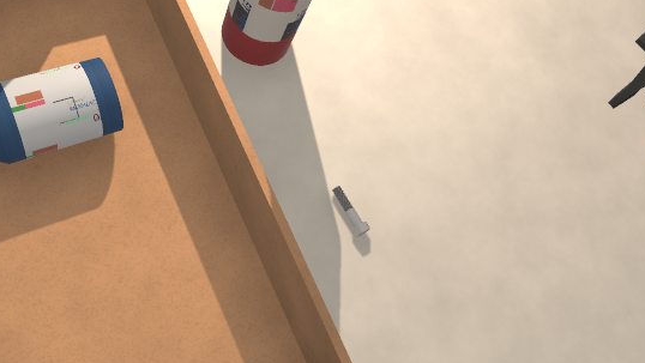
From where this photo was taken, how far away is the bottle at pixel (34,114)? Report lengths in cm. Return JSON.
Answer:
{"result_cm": 51.5}
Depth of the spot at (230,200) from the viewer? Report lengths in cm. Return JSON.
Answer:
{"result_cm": 58.9}
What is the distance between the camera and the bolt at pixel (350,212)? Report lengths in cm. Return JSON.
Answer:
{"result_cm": 60.6}
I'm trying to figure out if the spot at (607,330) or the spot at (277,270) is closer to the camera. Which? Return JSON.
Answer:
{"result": "spot at (277,270)"}
